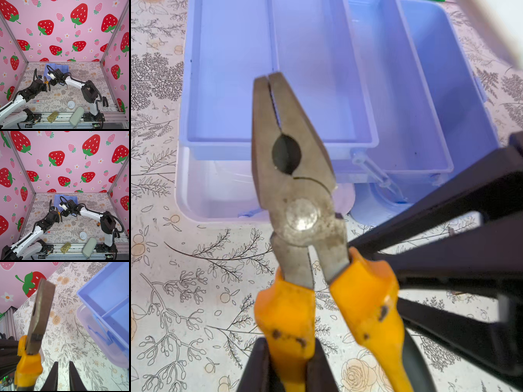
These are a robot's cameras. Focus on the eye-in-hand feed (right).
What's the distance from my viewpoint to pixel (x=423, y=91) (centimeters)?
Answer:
Around 26.7cm
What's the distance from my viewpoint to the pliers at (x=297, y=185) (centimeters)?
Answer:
Around 7.6cm
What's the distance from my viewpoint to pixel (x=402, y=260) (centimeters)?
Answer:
Around 10.1cm
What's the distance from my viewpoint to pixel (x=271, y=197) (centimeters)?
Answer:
Around 7.6cm
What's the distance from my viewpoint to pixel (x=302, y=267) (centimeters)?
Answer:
Around 7.9cm
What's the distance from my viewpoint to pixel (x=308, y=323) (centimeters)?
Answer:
Around 7.8cm
